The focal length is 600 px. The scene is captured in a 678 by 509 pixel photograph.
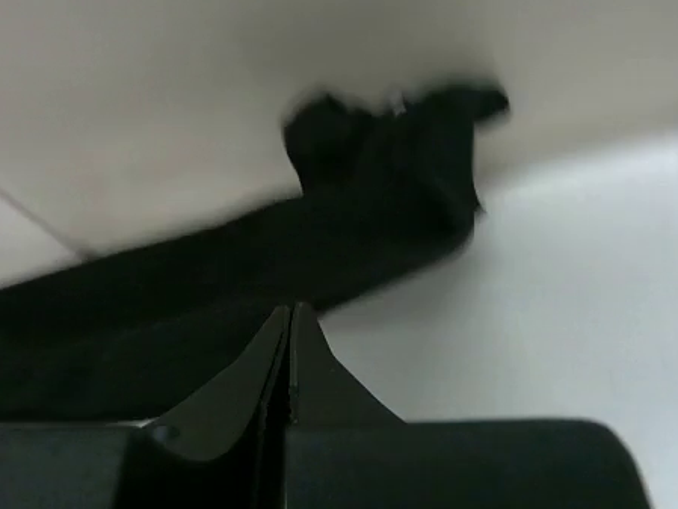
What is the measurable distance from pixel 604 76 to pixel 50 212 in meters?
0.828

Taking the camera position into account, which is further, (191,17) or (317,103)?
(317,103)

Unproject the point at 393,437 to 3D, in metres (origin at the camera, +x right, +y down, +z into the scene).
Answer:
(0.003, 0.010, 0.034)

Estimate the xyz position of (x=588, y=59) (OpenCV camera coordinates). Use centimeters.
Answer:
(23.6, -18.5, 56.6)

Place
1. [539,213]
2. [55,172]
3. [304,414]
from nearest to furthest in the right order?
[304,414], [539,213], [55,172]

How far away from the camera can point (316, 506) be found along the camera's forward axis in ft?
0.102

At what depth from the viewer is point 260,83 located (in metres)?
0.638

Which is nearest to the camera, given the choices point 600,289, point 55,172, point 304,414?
point 304,414

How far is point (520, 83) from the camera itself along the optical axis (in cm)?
60.1

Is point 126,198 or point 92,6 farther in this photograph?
point 126,198

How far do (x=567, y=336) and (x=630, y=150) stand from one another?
0.719 feet

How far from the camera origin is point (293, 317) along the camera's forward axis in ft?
0.453

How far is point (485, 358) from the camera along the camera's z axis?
1.881 feet

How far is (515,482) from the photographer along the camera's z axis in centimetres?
3.2

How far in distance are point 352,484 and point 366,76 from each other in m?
0.614

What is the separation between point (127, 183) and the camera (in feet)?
2.772

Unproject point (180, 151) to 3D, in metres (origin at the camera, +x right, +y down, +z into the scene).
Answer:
(-0.206, -0.134, 0.762)

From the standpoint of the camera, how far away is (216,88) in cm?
65.0

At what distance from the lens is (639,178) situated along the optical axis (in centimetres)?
60.2

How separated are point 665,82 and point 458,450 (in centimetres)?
65.3

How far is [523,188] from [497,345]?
0.612 feet

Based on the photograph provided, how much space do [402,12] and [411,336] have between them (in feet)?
1.038

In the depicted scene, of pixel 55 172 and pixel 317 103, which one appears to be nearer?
pixel 317 103
